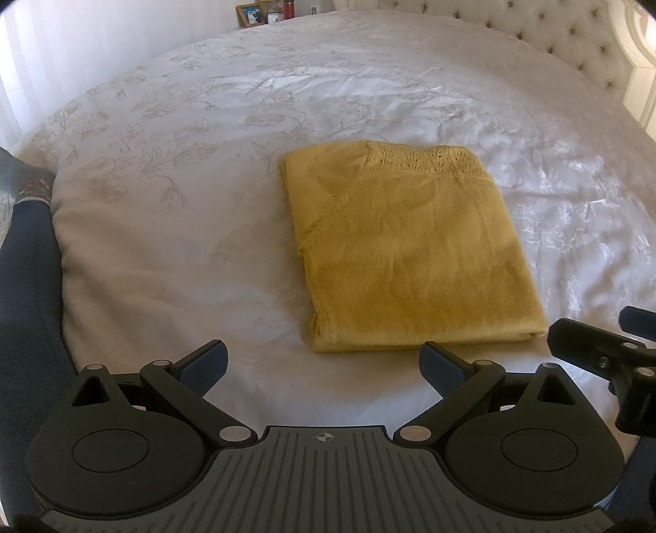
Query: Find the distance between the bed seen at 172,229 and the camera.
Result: Roughly 26.5 cm from the viewpoint.
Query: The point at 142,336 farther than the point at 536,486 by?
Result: Roughly 16.5 cm farther from the camera.
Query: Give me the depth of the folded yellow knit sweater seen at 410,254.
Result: About 22.9 cm from the camera.
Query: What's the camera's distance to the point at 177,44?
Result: Depth: 109.0 cm.
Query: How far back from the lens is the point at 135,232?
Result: Roughly 26.3 cm from the viewpoint.
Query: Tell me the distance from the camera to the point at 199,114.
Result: 40.3 cm from the camera.
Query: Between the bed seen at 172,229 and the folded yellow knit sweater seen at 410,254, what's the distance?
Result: Straight line: 21.4 cm.
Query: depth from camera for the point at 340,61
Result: It's roughly 56.5 cm from the lens.
